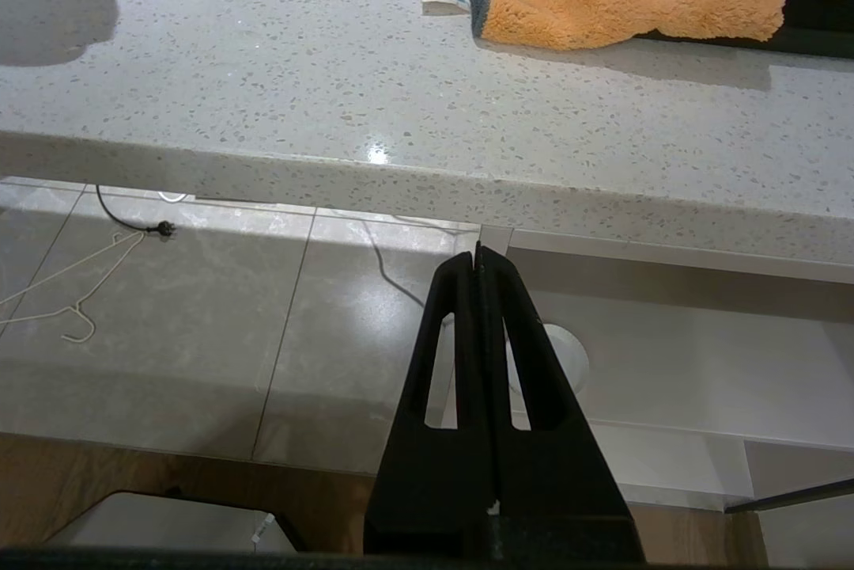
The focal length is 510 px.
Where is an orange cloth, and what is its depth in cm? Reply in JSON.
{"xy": [559, 24], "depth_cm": 29.1}
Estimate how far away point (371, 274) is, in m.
1.230
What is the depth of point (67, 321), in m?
1.142
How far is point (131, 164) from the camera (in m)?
0.273
